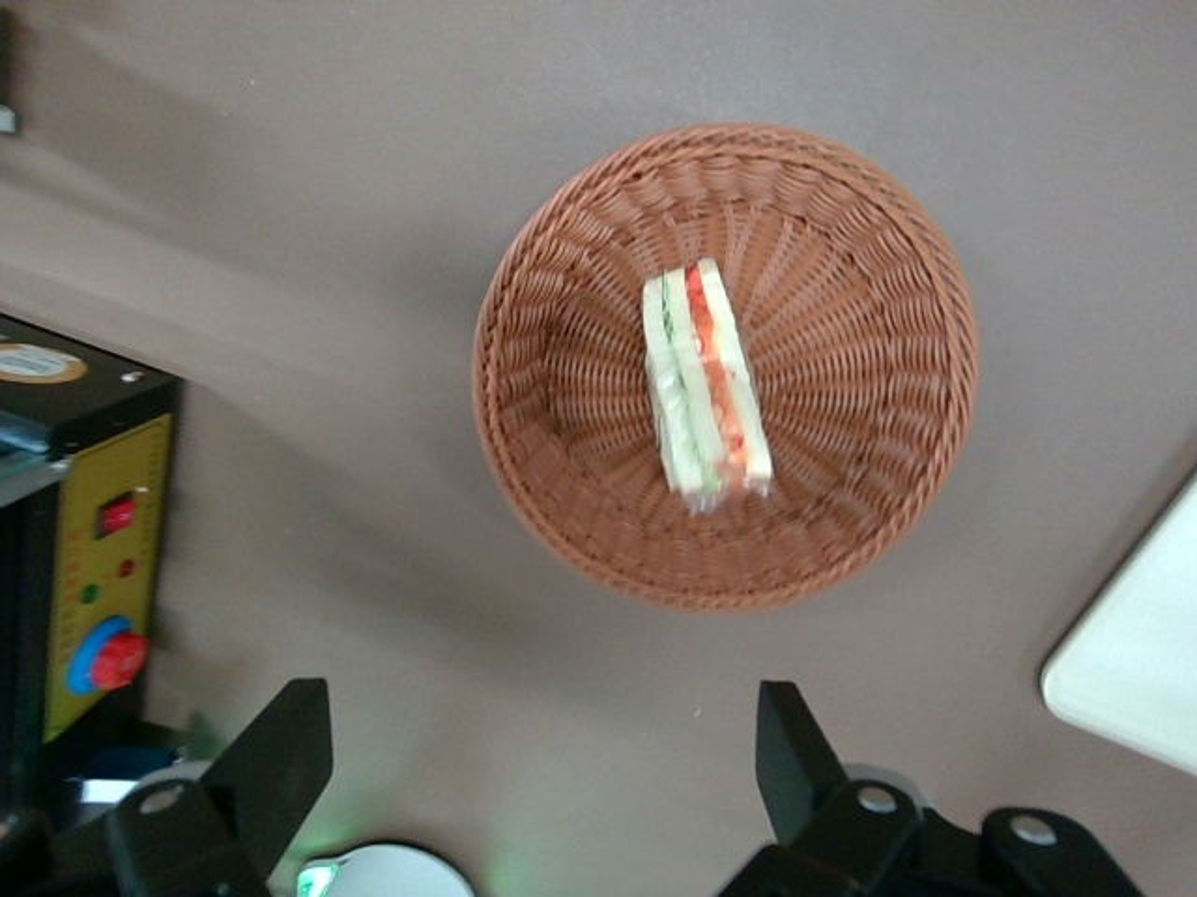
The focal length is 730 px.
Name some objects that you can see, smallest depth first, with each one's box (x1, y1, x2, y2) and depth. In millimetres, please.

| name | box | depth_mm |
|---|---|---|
| wrapped sandwich | [642, 258, 772, 512] | 366 |
| yellow black control box | [0, 316, 180, 804] | 434 |
| brown wicker basket | [473, 125, 976, 611] | 445 |
| white tray | [1042, 477, 1197, 776] | 521 |

